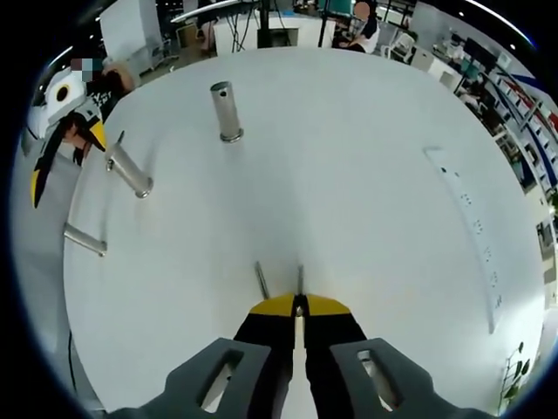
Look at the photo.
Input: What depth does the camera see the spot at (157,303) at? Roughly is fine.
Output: 11 centimetres
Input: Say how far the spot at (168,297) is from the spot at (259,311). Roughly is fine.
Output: 9 centimetres
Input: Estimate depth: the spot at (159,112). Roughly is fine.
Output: 21 centimetres
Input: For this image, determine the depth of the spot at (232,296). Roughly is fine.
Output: 12 centimetres
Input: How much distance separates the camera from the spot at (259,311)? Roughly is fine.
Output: 9 centimetres
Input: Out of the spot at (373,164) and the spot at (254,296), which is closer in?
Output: The spot at (254,296)
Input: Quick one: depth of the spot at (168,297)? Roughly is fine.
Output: 11 centimetres
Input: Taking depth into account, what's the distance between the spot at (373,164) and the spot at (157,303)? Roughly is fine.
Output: 24 centimetres
